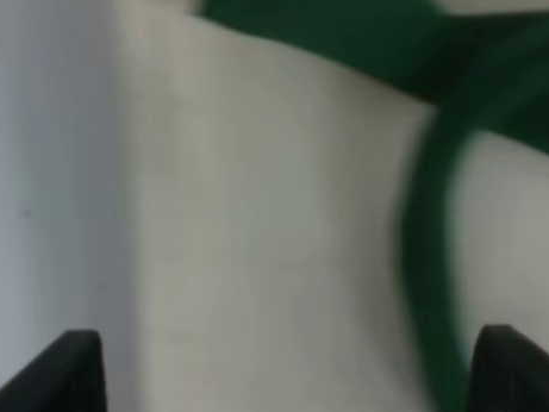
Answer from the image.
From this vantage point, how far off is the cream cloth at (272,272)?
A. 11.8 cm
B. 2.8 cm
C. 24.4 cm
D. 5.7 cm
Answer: C
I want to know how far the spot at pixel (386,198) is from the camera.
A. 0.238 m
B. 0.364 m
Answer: A
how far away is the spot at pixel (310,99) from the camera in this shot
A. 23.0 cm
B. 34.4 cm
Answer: A
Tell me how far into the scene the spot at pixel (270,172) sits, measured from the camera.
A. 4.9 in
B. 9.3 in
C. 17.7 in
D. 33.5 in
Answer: B
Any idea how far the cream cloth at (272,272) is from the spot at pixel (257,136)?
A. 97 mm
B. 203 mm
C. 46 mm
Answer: C
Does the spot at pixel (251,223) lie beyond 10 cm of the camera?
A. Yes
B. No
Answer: A
